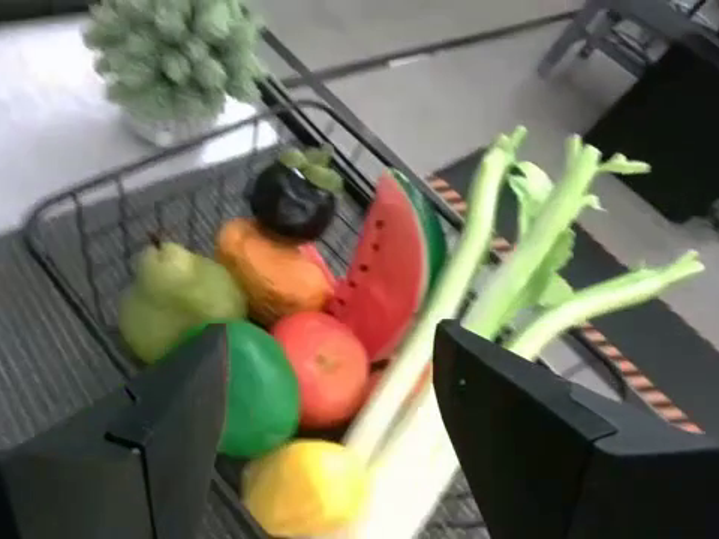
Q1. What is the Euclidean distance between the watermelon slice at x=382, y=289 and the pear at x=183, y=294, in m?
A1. I get 0.122 m.

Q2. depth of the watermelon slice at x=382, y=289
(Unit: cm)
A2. Its depth is about 30.6 cm.

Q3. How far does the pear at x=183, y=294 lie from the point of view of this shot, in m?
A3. I'd estimate 0.283 m.

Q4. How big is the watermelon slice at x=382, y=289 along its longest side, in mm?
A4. Roughly 101 mm.

